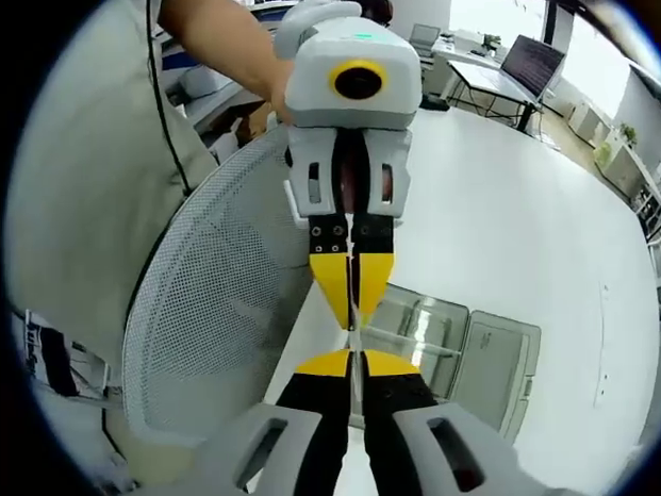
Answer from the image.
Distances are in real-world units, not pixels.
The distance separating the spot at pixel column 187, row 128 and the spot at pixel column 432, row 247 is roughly 41.1cm.
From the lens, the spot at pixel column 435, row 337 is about 24.2cm away.
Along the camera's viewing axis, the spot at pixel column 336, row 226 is 12.6cm out.
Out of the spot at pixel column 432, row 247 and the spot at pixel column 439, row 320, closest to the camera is the spot at pixel column 439, row 320.
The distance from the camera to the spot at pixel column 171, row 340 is 18.9cm.
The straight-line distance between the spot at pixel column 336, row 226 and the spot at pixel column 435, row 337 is 21.2cm.
